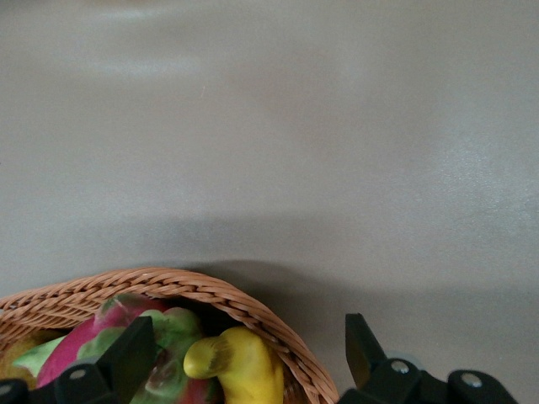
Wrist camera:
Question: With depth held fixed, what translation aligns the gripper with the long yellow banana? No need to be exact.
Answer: 2 mm to the left and 33 mm down

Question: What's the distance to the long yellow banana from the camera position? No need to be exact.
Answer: approx. 179 mm

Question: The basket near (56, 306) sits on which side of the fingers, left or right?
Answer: left

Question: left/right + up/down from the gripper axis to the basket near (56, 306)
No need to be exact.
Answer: 147 mm to the left and 25 mm down

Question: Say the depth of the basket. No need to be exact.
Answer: approx. 238 mm

